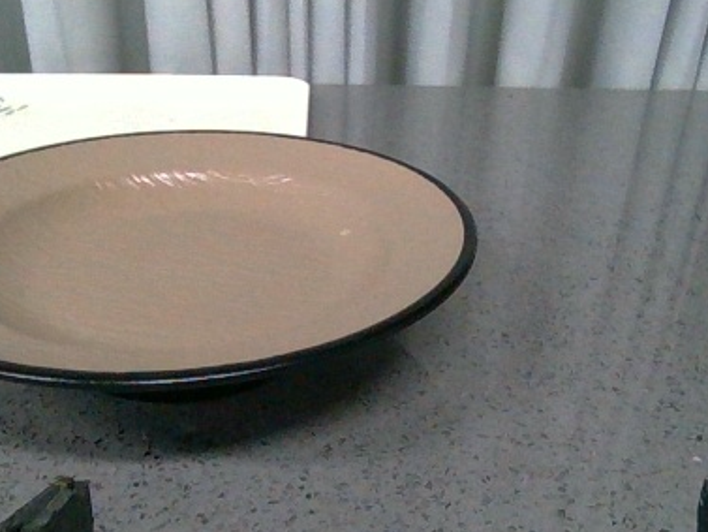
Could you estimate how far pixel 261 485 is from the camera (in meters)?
0.220

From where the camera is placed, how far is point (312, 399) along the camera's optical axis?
0.263m

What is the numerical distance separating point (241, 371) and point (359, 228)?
13.8 centimetres

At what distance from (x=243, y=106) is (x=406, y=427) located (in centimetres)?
42.8

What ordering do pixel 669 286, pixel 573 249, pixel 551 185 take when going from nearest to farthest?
pixel 669 286, pixel 573 249, pixel 551 185

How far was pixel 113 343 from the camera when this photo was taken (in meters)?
0.259

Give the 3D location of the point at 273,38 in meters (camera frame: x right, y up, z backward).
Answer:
(-0.075, 0.207, -0.701)

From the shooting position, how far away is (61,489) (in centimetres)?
9.0

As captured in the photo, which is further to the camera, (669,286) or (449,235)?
(669,286)

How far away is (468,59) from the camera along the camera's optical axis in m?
0.735

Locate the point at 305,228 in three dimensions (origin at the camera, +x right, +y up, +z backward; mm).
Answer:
(-22, 17, -341)

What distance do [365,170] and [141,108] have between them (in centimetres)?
32.4

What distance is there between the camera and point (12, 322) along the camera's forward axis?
0.818 ft

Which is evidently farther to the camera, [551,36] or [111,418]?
[551,36]

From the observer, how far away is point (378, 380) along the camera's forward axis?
0.275 m

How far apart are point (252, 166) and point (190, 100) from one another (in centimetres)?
29.6

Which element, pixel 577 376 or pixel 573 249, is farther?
pixel 573 249

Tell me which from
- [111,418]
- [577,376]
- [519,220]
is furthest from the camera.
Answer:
[519,220]

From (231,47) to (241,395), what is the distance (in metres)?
0.512

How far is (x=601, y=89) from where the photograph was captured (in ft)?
2.437

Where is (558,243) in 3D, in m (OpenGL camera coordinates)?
(0.107, 0.011, -0.402)

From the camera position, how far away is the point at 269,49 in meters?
0.705

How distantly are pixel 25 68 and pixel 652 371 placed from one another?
26.52 inches
